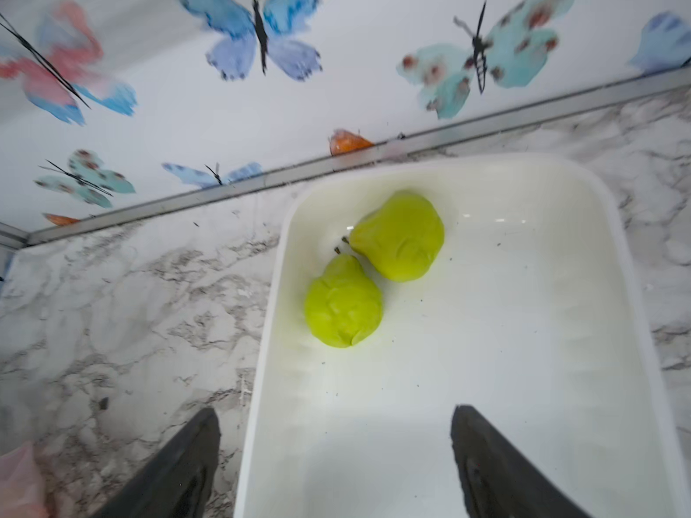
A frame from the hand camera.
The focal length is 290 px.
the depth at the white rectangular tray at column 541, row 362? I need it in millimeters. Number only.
245

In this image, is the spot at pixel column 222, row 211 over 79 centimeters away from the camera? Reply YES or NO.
NO

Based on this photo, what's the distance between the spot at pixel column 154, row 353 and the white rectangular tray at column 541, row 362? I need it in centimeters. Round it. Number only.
41

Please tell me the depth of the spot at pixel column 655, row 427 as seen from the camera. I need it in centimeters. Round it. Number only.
18

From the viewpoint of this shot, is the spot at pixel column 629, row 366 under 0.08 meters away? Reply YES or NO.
NO

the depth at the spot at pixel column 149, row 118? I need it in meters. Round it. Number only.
0.33

